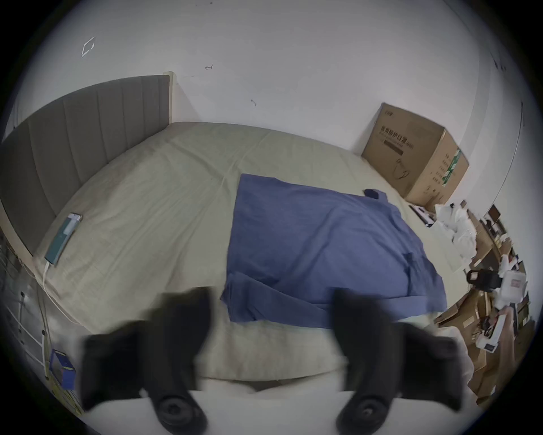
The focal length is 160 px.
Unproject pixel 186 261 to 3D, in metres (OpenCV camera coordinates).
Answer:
(-0.146, 0.074, 0.243)

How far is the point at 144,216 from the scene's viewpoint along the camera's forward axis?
0.283 metres

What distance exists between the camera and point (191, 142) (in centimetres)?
60.2

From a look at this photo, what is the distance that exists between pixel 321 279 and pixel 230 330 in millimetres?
178

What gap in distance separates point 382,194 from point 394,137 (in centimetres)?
60.9

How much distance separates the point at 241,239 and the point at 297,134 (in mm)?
1009

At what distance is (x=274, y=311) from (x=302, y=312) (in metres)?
0.044

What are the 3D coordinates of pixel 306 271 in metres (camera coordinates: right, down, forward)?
(0.063, 0.097, 0.280)

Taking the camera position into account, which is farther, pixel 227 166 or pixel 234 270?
pixel 227 166

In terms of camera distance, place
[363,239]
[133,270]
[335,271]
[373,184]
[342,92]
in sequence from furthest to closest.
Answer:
[342,92], [373,184], [363,239], [335,271], [133,270]

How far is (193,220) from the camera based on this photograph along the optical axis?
310 mm

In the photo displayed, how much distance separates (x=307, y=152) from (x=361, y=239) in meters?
0.558

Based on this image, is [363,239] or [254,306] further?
[363,239]

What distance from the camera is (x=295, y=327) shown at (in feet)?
0.677

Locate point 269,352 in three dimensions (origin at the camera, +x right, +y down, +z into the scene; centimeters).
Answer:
(-0.3, 18.6, 17.2)

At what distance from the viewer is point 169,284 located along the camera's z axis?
20.7cm

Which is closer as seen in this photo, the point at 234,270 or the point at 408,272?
the point at 234,270

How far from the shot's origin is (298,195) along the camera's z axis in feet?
1.482

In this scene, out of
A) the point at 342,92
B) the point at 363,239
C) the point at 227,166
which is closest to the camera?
the point at 363,239

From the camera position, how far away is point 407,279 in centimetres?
30.3

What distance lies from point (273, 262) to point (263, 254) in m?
0.023

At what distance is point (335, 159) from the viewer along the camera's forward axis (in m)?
0.796

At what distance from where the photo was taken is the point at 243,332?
0.614 feet
